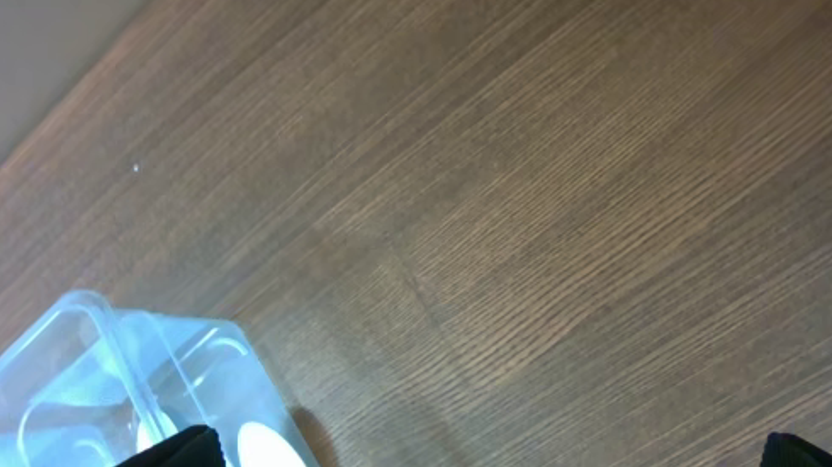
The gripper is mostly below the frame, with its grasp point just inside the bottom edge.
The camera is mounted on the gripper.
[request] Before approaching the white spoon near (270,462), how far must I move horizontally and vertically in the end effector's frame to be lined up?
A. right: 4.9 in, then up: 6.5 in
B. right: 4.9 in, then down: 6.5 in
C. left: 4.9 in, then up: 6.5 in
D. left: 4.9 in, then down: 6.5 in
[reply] D
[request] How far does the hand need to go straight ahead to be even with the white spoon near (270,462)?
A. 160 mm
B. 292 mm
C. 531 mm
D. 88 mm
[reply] A
